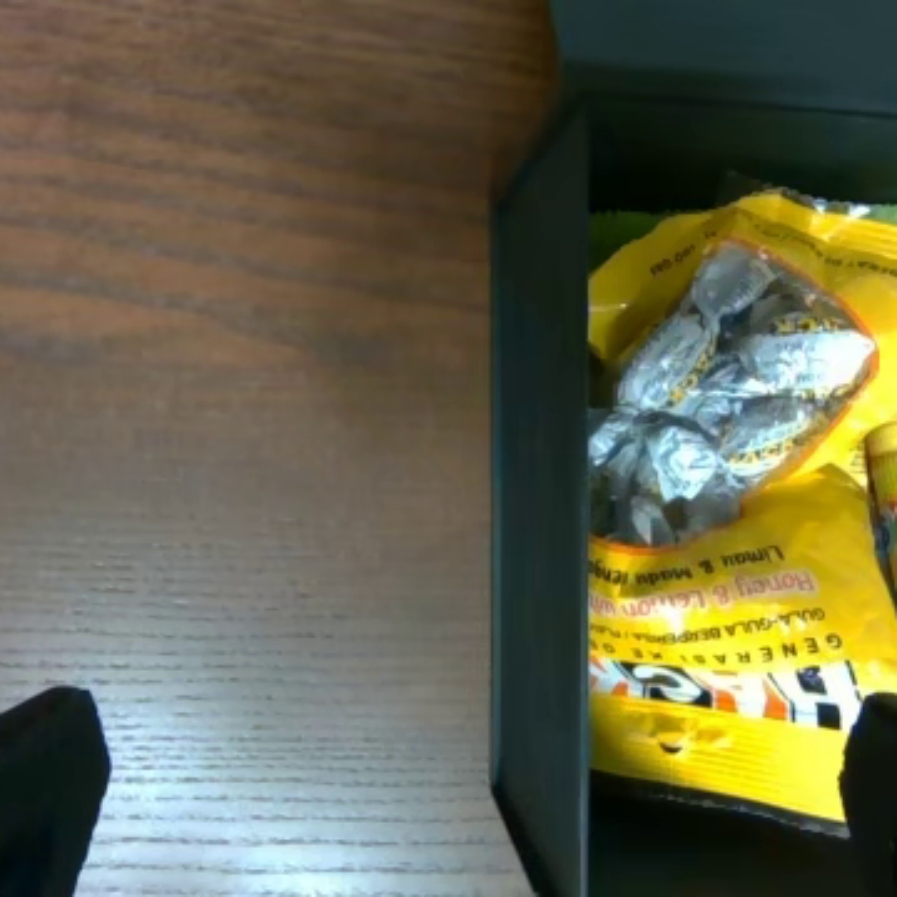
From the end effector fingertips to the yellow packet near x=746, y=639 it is 4 inches.
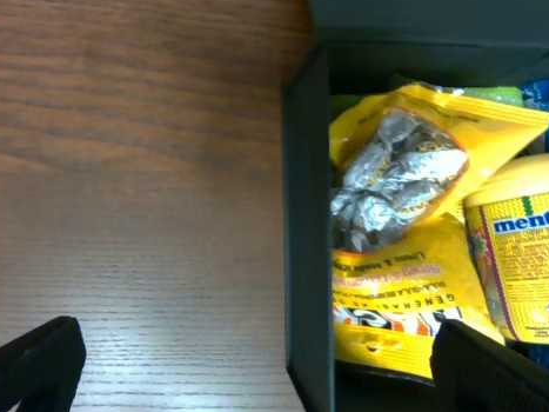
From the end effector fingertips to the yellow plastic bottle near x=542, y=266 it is 7 inches.
